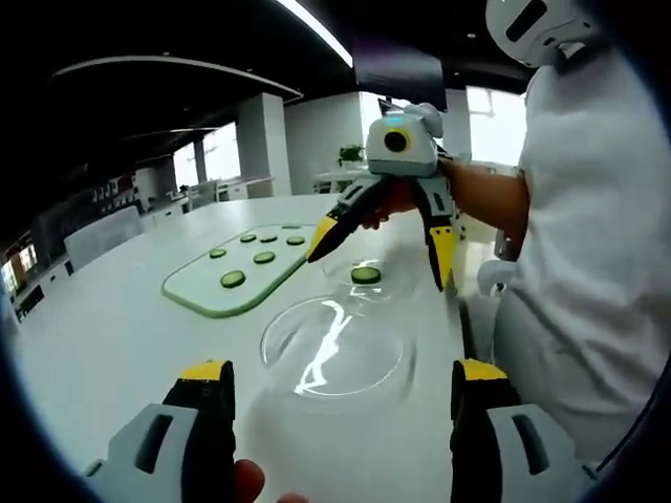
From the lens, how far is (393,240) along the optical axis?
353 millimetres

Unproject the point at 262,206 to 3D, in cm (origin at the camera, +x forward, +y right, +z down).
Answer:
(74.1, -28.3, -16.9)

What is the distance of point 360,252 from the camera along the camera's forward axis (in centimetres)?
32.0

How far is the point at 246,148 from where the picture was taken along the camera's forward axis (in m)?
4.02

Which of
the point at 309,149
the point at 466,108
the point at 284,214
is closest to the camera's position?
the point at 284,214

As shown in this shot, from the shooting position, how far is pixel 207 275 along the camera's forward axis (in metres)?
0.27

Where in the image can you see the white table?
(115,325)

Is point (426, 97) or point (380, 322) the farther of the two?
point (426, 97)

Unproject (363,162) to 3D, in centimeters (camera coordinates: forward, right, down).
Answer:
(283.3, 28.6, -124.6)

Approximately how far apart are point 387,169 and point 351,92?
4.93m

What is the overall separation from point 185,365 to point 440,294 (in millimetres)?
249

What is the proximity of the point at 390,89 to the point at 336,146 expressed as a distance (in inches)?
158.33

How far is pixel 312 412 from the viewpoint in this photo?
0.11m

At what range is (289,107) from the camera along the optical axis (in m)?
4.39

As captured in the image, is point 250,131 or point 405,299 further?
point 250,131

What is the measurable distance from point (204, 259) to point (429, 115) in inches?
15.27

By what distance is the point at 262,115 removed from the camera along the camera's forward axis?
3.60 metres

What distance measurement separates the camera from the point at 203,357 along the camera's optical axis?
0.474ft
